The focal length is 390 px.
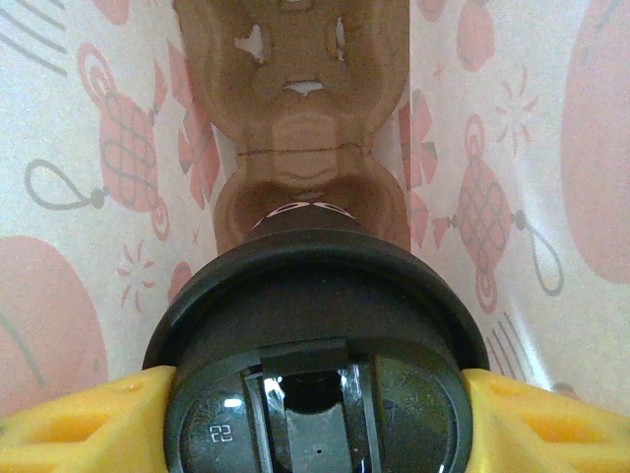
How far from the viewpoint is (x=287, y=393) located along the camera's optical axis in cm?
7.6

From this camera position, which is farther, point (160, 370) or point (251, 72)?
point (251, 72)

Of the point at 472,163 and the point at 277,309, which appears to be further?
the point at 472,163

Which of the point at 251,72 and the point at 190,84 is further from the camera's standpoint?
the point at 251,72

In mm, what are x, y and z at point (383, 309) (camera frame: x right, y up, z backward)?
(14, -15, -81)

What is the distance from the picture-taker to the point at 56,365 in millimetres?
79

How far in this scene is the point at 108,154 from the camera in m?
0.107

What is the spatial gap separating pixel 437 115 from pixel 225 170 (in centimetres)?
12.1

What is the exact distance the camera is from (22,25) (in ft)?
0.252

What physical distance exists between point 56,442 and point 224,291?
4.0 cm

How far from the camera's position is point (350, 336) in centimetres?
7.2

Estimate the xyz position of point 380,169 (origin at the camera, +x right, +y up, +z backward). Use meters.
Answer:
(0.034, 0.036, -0.202)

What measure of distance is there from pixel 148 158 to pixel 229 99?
0.256 ft

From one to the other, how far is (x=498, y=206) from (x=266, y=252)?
77 millimetres

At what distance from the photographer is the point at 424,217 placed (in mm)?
190

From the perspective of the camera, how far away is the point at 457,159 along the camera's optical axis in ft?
0.483

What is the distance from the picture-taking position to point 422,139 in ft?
0.579

